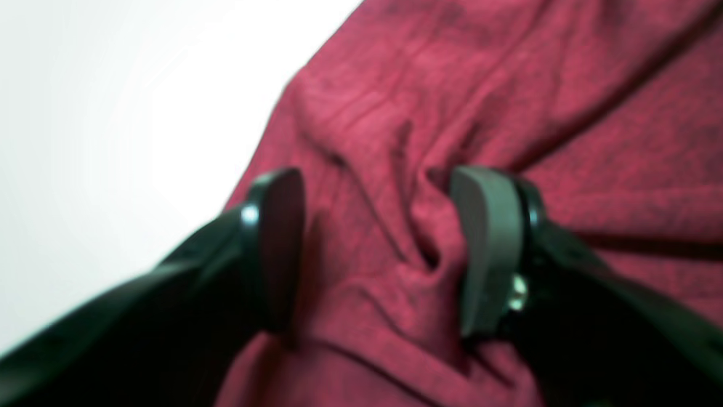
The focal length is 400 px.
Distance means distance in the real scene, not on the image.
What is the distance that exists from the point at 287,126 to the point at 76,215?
81 mm

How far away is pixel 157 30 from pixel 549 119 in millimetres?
150

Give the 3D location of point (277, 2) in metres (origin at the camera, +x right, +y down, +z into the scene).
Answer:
(-0.031, -0.074, 0.151)

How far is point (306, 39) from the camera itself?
0.465 feet

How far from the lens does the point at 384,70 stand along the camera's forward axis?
137mm

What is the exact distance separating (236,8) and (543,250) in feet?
0.462

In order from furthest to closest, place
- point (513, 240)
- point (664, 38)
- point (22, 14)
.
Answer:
point (22, 14)
point (664, 38)
point (513, 240)

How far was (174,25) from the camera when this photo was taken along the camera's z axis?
0.160 meters

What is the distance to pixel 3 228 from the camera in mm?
151

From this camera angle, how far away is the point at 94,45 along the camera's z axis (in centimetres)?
17.0

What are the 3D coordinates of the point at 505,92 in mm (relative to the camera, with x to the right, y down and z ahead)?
(46, -36, 126)

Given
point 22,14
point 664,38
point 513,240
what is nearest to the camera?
point 513,240

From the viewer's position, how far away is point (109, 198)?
0.142 metres

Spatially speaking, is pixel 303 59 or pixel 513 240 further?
pixel 303 59

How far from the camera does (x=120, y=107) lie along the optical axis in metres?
0.154

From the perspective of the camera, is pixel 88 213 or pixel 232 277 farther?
pixel 88 213

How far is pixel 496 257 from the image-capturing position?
0.263 feet

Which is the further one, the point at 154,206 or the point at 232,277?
the point at 154,206

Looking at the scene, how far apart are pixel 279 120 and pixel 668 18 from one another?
0.420ft

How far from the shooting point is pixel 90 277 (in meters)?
0.134

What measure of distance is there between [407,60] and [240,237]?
0.285 ft

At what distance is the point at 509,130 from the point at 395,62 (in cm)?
4.5

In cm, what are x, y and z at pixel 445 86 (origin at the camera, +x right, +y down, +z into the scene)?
(2.8, -3.9, 13.3)
